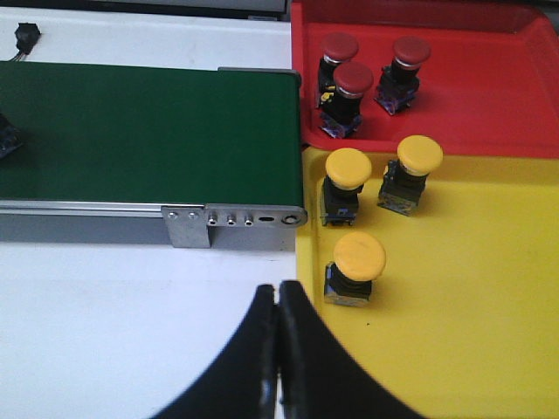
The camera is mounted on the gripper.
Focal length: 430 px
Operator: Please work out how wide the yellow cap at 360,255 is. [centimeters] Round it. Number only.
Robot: 4
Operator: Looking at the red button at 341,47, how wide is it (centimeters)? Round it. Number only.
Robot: 4
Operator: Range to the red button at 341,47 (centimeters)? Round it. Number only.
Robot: 42
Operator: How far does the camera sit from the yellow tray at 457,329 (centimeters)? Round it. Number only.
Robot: 36
